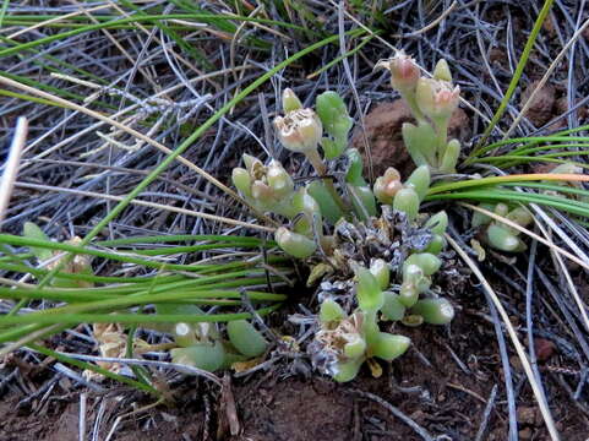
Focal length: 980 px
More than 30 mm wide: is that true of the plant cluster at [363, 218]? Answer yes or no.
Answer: Yes.
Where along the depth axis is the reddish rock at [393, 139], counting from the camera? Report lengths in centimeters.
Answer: Maybe 23.5 cm.
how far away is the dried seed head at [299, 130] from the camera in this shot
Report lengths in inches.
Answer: Roughly 8.0 in from the viewpoint.
